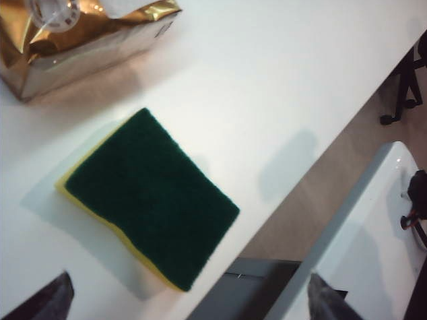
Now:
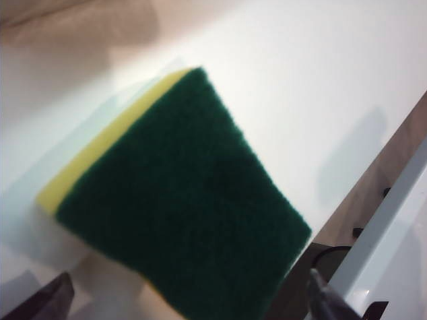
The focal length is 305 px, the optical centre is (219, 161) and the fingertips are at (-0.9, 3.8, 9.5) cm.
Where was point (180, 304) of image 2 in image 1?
[142, 247]
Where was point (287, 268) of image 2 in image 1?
[222, 234]
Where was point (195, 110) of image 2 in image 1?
[145, 131]
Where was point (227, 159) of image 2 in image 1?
[167, 159]
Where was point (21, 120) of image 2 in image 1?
[43, 145]
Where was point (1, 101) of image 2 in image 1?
[32, 135]
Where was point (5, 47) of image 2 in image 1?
[36, 106]
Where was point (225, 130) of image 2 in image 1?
[166, 142]
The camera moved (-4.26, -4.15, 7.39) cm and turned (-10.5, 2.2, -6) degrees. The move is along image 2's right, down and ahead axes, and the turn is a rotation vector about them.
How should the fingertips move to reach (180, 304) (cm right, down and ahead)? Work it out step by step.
Same point in image 1: (142, 247)
Lens distortion: small
Without the rotation = (142, 247) rotated by (10.5, -2.2, 6) degrees = (126, 181)
Parallax in y = 181 - 304 = -123 px
Pixels from centre = 181 - 161 = 20 px
Depth = (focal length * move down - pixels from centre * move ahead) / parallax = (305 * (-4.15) - 20 * 7.39) / (-123) = (-1265.75 - 147.8) / (-123) = -1413.55 / (-123) = 11.5 cm
Right of the camera = (x - centre x) * depth / focal length = (180 - 219) * 11.5 / 305 = -1.5 cm
Down from the camera = (y - centre y) * depth / focal length = (304 - 161) * 11.5 / 305 = 5.4 cm
Offset = (right, down, depth) - fingertips = (-1.5, 5.4, 11.5) - (-0.9, 3.8, 9.5) = (-0.6, 1.6, 2.0) cm
Between the fingers? no
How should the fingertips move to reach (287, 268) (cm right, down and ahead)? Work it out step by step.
Same point in image 1: (222, 234)
Lens distortion: small
Without the rotation = (222, 234) rotated by (10.5, -2.2, 6) degrees = (206, 176)
Parallax in y = 176 - 268 = -92 px
Pixels from centre = 176 - 161 = 15 px
Depth = (focal length * move down - pixels from centre * move ahead) / parallax = (305 * (-4.15) - 15 * 7.39) / (-92) = (-1265.75 - 110.85) / (-92) = -1376.6 / (-92) = 15.0 cm
Right of the camera = (x - centre x) * depth / focal length = (287 - 219) * 15.0 / 305 = 3.3 cm
Down from the camera = (y - centre y) * depth / focal length = (268 - 161) * 15.0 / 305 = 5.3 cm
Offset = (right, down, depth) - fingertips = (3.3, 5.3, 15.0) - (-0.9, 3.8, 9.5) = (4.2, 1.5, 5.5) cm
Between the fingers? no
